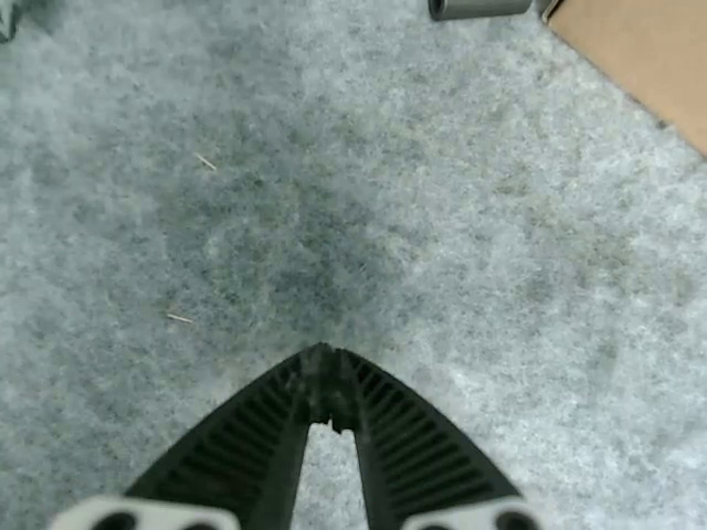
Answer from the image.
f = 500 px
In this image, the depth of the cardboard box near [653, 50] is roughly 16.7 cm.
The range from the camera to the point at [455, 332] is 15.8 cm.
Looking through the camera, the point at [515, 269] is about 16.6 cm away.
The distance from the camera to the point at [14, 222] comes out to 14.5 cm.
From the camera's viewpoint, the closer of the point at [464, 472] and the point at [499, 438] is the point at [464, 472].
